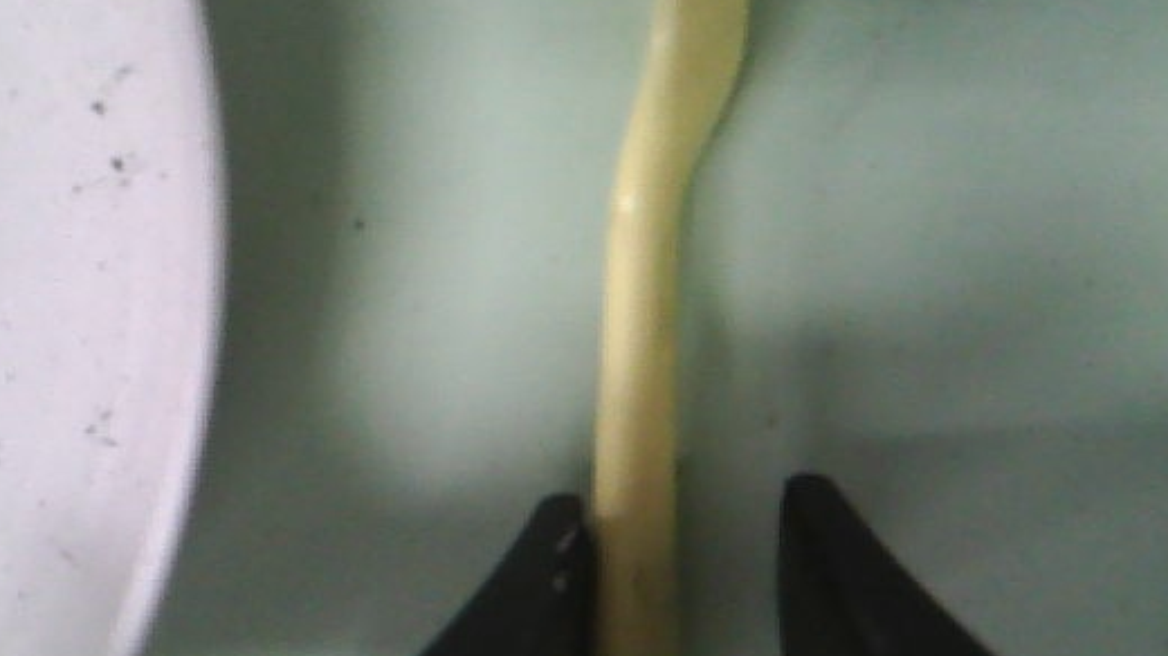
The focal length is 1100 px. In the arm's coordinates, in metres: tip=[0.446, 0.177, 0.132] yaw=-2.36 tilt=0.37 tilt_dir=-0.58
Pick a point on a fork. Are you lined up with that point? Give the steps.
Fork: pixel (645, 317)
Spot straight below the gripper: (705, 566)
Offset right in the image ~ -0.006 m
Offset up in the image ~ 0.027 m
Image right, in the arm's axes = (cos(yaw), sin(yaw)) = (cos(-2.36), sin(-2.36)) = (-0.710, -0.704)
Image up, in the arm's axes = (-sin(yaw), cos(yaw)) = (0.704, -0.710)
Move = offset right * image right + offset up * image up = -0.006 * (-0.710, -0.704) + 0.027 * (0.704, -0.710) = (0.023, -0.015) m
Target = tip + move = (0.446, 0.177) + (0.023, -0.015) = (0.469, 0.162) m
Distance to move = sqrt(0.023**2 + (-0.015)**2) = 0.027 m
Lined up (within 0.02 m)? 0.027 >= 0.02, so no
